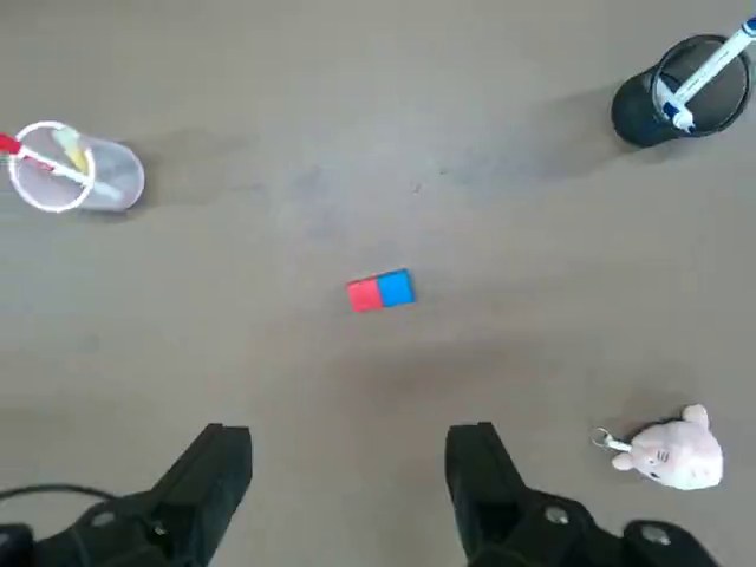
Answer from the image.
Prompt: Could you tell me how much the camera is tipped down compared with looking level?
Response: 82°.

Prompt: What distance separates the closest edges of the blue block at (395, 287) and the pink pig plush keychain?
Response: 0.285 meters.

